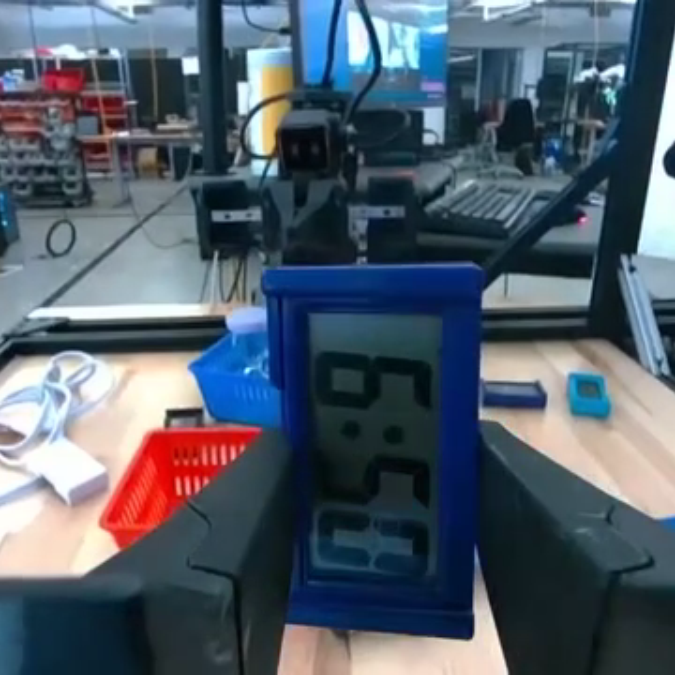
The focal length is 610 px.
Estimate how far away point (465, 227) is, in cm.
100.9
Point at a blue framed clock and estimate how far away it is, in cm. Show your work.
Position in the image: (372, 450)
Edge pixels: (373, 265), (373, 630)
Span in the image = 630 - 265 = 365 px
Actual span ≈ 5.7 cm
Depth = focal length × actual span / span in the image = 610 × 5.7 / 365 = 9.5 cm
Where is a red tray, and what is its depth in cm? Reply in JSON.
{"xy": [169, 484], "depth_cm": 44.7}
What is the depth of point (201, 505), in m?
0.073
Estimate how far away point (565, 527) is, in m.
0.068
